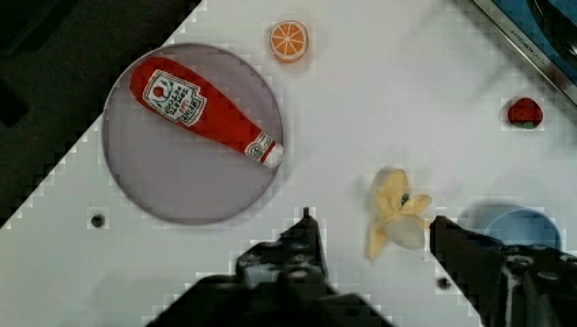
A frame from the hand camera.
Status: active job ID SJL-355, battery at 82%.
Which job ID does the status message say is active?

SJL-355

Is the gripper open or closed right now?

The gripper is open, with its black fingers spread apart.

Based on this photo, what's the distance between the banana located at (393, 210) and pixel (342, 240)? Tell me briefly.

It's about 8.6 cm.

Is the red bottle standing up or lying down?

Lying down

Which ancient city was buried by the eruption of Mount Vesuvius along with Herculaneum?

Pompeii was buried by the eruption of Vesuvius in AD 79.

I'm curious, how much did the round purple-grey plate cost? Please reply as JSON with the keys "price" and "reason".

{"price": null, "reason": "The photo can't show what the plate cost."}

